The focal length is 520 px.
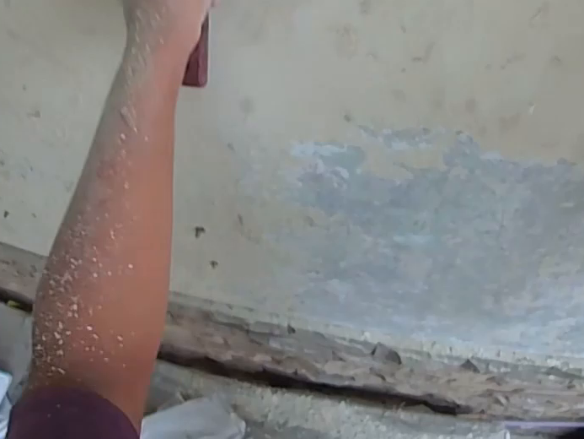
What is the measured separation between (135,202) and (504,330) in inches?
32.96

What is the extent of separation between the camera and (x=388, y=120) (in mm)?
492

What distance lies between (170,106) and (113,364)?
16.2cm

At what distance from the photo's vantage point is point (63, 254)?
28.9 centimetres

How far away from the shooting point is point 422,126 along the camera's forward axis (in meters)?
0.486

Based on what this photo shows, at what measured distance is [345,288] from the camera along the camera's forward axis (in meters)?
0.899

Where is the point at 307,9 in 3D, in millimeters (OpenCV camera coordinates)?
(12, -166, 389)

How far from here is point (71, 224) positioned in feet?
0.951

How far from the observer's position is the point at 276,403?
4.676ft

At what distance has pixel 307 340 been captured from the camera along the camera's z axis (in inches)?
45.84

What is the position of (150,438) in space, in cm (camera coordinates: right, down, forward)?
(-38.9, 62.3, 132.8)

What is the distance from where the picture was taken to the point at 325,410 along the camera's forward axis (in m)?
1.417

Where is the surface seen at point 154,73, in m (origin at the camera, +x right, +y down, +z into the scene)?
(-0.080, -0.084, 0.286)

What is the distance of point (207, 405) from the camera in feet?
4.386

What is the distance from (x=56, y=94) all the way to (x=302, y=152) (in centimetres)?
30.6
